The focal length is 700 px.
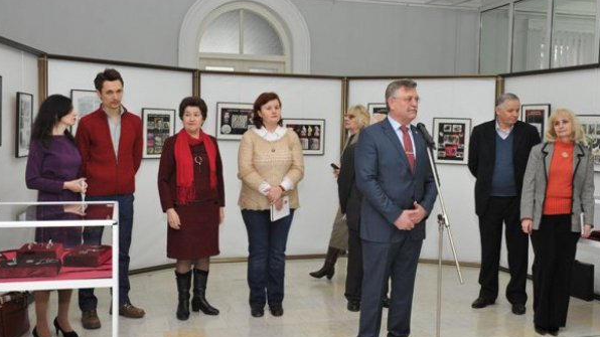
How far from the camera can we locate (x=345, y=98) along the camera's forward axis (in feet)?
25.7

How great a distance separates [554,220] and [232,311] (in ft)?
8.56

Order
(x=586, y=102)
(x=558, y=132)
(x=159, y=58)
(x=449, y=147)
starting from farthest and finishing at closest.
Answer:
(x=159, y=58)
(x=449, y=147)
(x=586, y=102)
(x=558, y=132)

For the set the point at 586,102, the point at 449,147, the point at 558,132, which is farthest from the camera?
the point at 449,147

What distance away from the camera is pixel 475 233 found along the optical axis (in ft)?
24.8

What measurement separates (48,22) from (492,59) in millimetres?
6163

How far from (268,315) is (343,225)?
1.23 meters

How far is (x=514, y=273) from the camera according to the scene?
229 inches

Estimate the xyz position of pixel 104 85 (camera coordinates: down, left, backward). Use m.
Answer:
(-0.60, 1.40, -5.02)

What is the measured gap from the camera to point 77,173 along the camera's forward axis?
4.83m

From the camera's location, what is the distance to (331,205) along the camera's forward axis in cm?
792

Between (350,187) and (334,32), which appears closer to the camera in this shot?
(350,187)

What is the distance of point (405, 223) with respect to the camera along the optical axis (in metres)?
4.12

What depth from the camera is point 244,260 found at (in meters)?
7.65

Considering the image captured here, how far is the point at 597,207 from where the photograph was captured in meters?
5.28

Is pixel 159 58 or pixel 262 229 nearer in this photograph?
pixel 262 229

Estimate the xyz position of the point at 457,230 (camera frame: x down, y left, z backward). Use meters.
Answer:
(0.69, -1.73, -7.64)

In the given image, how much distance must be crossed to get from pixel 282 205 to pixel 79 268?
1971 mm

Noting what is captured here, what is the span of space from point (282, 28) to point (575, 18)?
3.86m

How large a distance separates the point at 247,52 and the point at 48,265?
6.66 metres

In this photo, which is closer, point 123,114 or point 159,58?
point 123,114

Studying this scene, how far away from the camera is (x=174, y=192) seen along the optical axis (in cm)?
526

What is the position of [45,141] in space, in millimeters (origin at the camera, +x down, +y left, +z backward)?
(-180, 1689, -4655)
